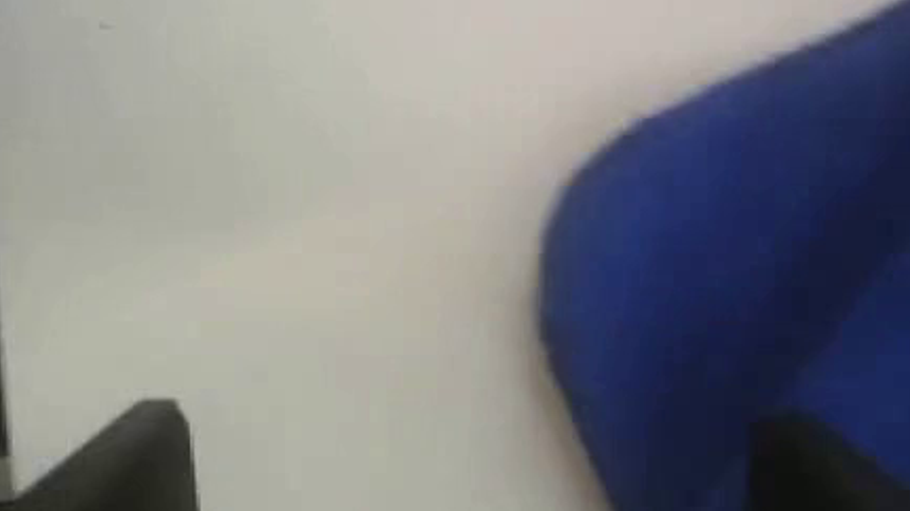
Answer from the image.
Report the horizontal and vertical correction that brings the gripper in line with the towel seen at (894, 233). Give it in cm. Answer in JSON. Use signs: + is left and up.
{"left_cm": -7.5, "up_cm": 0.4}

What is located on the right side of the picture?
It is a blue item that looks like a piece of cloth.

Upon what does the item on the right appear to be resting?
A pale, plain surface

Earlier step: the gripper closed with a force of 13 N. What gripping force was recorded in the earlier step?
13 N

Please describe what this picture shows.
The picture is a blurry close view of a pale, plain surface with a piece of blue, cloth-like material on it and dark gripper tips at the lower edge.

